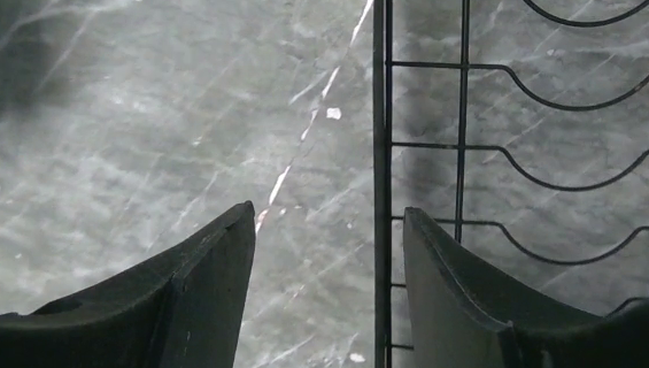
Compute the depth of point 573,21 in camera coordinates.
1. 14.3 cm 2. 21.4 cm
2. 21.4 cm

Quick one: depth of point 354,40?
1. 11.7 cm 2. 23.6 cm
2. 23.6 cm

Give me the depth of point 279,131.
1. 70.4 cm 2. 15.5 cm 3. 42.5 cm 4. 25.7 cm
4. 25.7 cm

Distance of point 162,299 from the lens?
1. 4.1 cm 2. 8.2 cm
2. 8.2 cm

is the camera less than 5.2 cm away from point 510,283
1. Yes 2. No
2. No

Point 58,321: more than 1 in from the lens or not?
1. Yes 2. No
1. Yes

